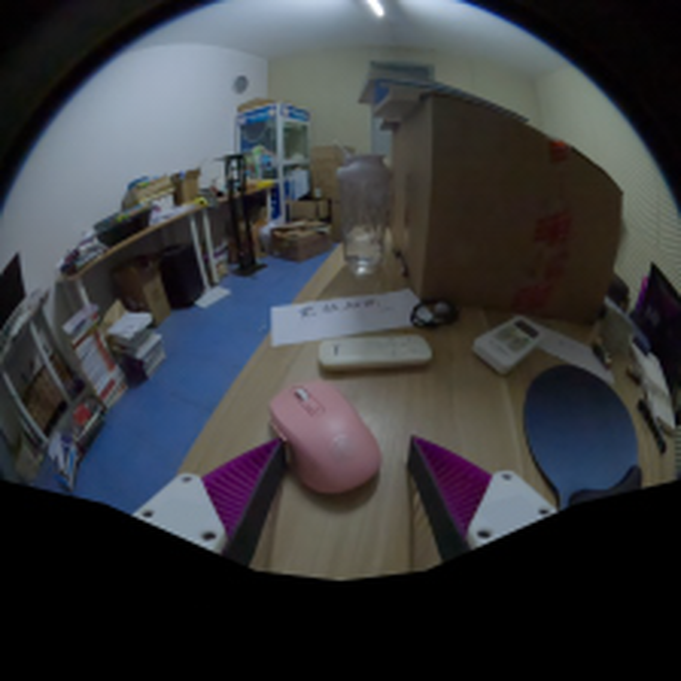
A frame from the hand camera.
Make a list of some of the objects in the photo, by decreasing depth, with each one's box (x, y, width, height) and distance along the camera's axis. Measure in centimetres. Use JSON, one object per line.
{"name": "large cardboard box", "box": [286, 198, 45, 24], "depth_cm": 272.1}
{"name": "large cardboard box", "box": [310, 146, 46, 55], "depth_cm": 254.1}
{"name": "metal shelving unit", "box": [237, 103, 73, 116], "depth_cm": 239.6}
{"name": "large cardboard box", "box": [271, 222, 60, 39], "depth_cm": 237.5}
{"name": "large cardboard box", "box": [173, 170, 28, 37], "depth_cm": 172.0}
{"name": "large cardboard box", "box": [122, 176, 51, 34], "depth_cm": 149.6}
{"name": "large cardboard box", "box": [112, 255, 58, 70], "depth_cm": 143.7}
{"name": "stack of books", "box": [106, 313, 58, 67], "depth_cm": 116.6}
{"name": "clear glass vase", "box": [337, 155, 55, 122], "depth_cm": 37.0}
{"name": "white paper strip", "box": [271, 289, 149, 58], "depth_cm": 35.8}
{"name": "white remote control", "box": [474, 316, 67, 58], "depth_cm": 28.6}
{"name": "white remote control", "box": [319, 334, 113, 37], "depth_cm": 28.1}
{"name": "pink computer mouse", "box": [271, 380, 109, 113], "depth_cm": 16.8}

